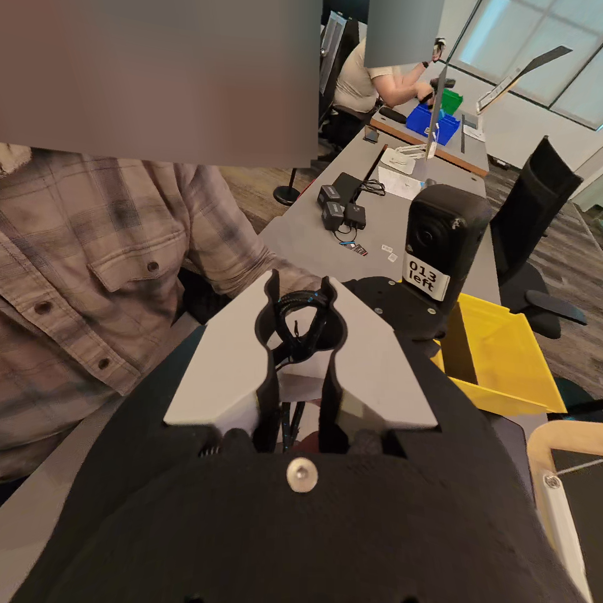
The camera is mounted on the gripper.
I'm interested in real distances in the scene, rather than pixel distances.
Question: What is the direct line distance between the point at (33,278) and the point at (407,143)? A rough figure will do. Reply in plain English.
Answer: About 1.8 m.

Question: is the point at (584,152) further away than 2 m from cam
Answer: yes

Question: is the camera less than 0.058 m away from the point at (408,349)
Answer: no

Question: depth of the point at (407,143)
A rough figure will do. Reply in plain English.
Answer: 1.5 m.

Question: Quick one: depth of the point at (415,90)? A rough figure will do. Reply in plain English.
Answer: Estimated at 1.6 m.

